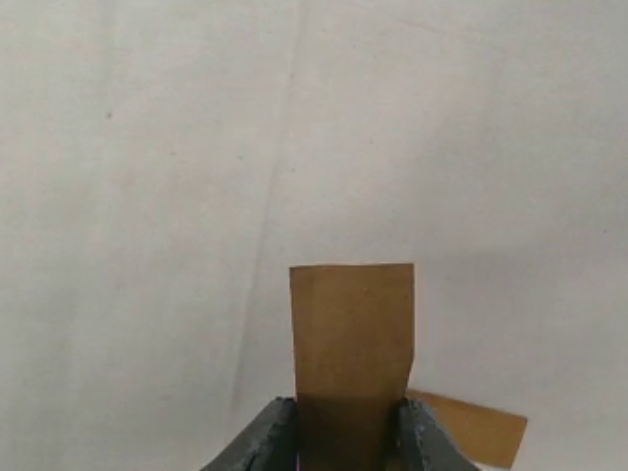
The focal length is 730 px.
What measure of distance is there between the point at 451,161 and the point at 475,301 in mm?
43

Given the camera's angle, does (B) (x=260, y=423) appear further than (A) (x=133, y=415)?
No

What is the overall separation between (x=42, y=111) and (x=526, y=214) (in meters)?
0.144

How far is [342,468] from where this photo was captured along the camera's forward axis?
14.6 cm

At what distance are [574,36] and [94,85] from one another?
0.139m

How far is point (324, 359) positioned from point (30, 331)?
118 mm

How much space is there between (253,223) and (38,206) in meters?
0.062

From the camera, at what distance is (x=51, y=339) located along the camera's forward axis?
0.736 ft

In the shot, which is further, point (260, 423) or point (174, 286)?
point (174, 286)

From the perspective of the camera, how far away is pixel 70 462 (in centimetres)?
22.8

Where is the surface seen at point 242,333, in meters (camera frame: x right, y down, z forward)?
(-0.021, 0.030, 0.223)

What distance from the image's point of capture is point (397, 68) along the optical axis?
21.4cm

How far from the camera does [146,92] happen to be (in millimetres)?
217

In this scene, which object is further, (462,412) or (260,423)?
(462,412)

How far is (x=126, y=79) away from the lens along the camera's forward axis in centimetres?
21.6

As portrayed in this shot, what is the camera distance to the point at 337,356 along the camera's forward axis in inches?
5.64

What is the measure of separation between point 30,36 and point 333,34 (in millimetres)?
84

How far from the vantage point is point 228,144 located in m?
0.218

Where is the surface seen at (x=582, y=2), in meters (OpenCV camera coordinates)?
(0.078, -0.068, 0.211)

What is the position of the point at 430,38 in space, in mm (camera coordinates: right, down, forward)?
(34, -57, 213)

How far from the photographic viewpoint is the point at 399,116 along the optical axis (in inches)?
8.49
